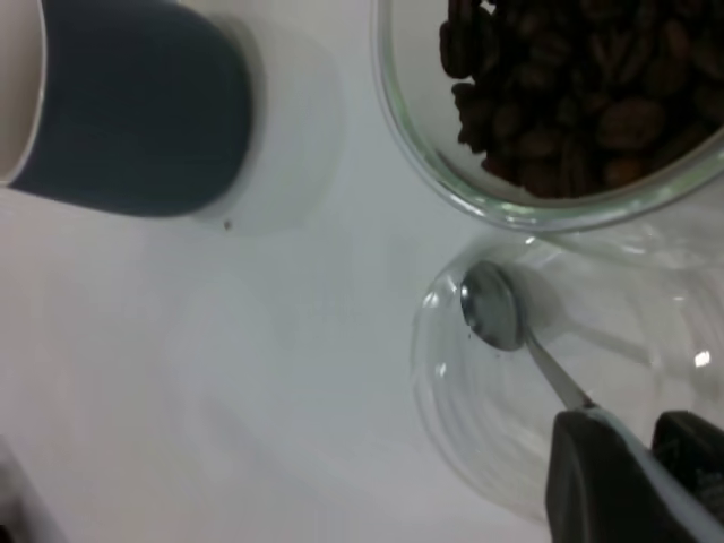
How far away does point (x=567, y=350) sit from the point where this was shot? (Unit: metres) roughly 0.192 metres
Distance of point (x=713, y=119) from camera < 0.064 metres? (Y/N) N
